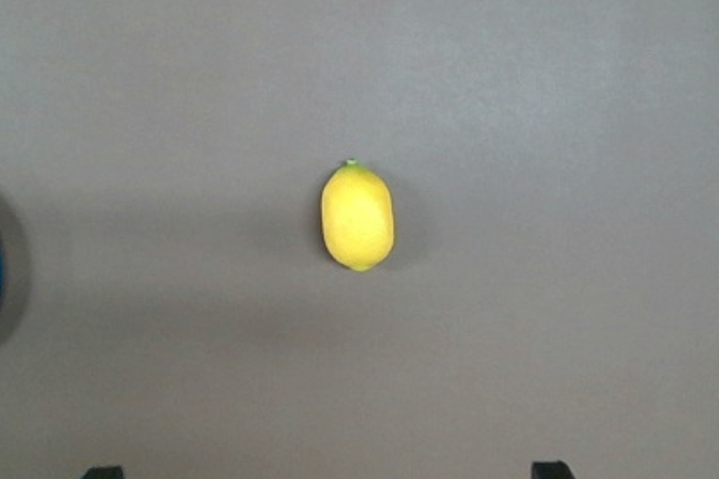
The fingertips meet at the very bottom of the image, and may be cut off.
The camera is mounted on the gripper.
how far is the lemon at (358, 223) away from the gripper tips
The lemon at (358, 223) is 389mm away.
